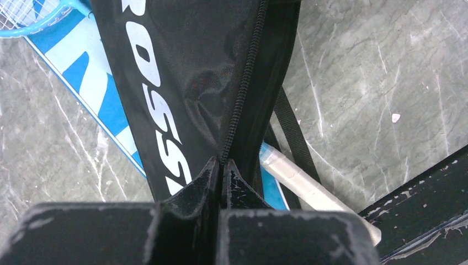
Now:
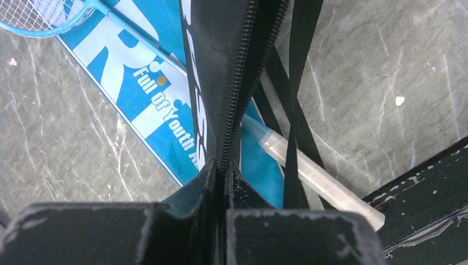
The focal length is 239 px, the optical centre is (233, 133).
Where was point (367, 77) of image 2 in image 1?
[365, 93]
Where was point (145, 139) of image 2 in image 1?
[131, 155]
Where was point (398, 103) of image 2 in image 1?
[394, 120]
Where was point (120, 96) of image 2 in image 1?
[102, 107]
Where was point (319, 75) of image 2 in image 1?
[319, 90]
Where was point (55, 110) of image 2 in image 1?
[21, 121]
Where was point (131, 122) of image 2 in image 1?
[114, 136]
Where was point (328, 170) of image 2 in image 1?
[325, 185]
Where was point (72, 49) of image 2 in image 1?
[43, 52]
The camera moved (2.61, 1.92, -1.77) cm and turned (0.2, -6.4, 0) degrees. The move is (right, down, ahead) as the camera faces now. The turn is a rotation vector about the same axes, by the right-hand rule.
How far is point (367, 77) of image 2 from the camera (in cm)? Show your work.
In image 1: (365, 93)
Lens distortion: small
Without the rotation = (365, 93) rotated by (-0.2, 6.4, 0) degrees = (402, 91)
Disparity in x = 402 - 367 = 35 px
Pixels from centre = 402 - 233 = 169 px
Depth = (focal length * move right - pixels from centre * move ahead) / disparity = (239 * 2.61 - 169 * (-1.77)) / 35 = (623.79 - (-299.13)) / 35 = 922.92 / 35 = 26.4 cm
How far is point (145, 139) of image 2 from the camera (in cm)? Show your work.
In image 1: (131, 155)
Lens distortion: small
Without the rotation = (131, 155) rotated by (-0.2, 6.4, 0) degrees = (161, 155)
Disparity in x = 161 - 145 = 16 px
Pixels from centre = 161 - 233 = -72 px
Depth = (focal length * move right - pixels from centre * move ahead) / disparity = (239 * 2.61 - (-72) * (-1.77)) / 16 = (623.79 - 127.44) / 16 = 496.35 / 16 = 31.0 cm
